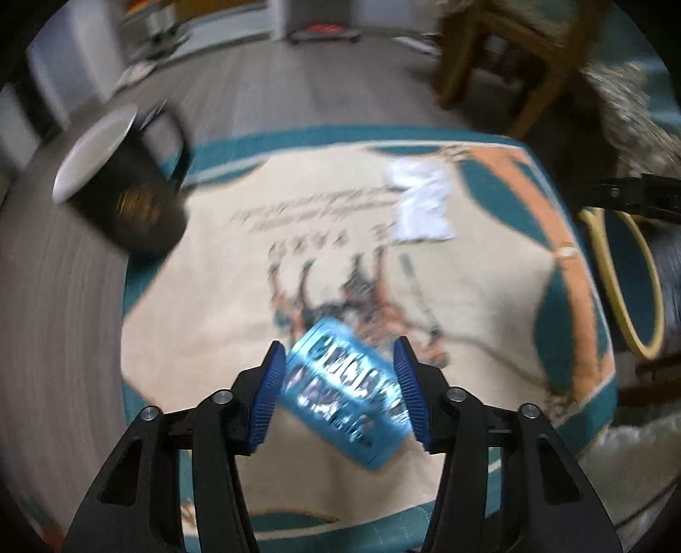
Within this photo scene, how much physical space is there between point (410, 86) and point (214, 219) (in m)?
0.902

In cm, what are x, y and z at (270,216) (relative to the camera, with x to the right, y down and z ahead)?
(-6.0, -5.5, 21.3)

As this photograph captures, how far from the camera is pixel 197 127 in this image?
0.600 m

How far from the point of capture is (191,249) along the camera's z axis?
7.77 inches

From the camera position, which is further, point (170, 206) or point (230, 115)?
point (230, 115)

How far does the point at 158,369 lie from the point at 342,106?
768 mm

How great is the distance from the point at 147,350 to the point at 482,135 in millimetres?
443

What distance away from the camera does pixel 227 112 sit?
62.8 centimetres

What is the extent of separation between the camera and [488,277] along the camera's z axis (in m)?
0.204

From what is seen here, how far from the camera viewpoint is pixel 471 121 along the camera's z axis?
2.212 feet

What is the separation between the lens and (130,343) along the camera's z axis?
0.534 ft

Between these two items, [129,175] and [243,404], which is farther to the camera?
[129,175]

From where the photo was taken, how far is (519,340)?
0.602 ft

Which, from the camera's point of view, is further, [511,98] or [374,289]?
[511,98]

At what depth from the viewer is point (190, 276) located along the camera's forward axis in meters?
0.188

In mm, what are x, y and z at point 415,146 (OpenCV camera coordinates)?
(82, -148, 255)

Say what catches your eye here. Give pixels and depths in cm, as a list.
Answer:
- patterned rug [204,323]: 17.5 cm
- blue blister pack [347,393]: 15.9 cm

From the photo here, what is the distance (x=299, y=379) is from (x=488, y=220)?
0.736ft
